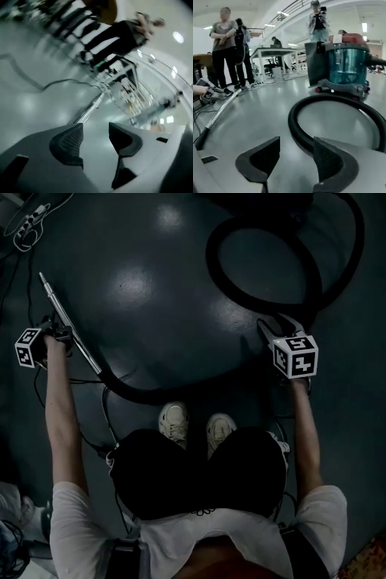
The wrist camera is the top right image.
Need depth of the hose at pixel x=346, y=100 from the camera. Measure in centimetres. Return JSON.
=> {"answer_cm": 35.0}
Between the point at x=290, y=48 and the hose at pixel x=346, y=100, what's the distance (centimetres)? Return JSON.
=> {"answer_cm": 206.8}
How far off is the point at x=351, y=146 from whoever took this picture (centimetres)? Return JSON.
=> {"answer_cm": 14.4}
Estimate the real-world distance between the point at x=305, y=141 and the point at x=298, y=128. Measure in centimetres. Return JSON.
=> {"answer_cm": 5.5}
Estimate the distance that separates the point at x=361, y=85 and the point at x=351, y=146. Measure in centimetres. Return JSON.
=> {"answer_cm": 39.7}
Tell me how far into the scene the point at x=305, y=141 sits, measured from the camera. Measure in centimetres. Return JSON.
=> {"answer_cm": 19.0}
